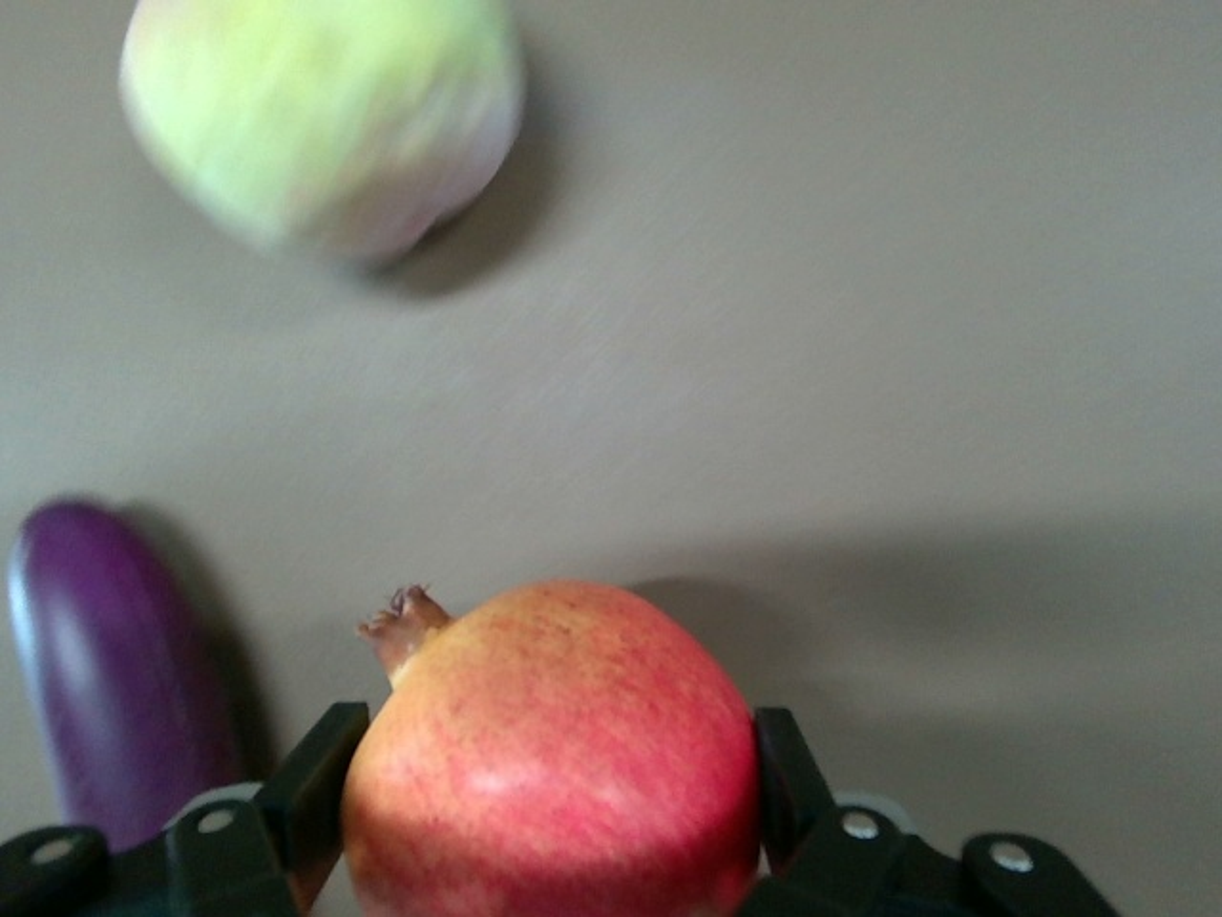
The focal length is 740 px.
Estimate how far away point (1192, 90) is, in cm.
18.0
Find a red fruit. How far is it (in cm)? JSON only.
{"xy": [554, 765], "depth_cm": 11.0}
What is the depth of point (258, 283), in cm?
21.7
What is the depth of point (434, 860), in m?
0.11
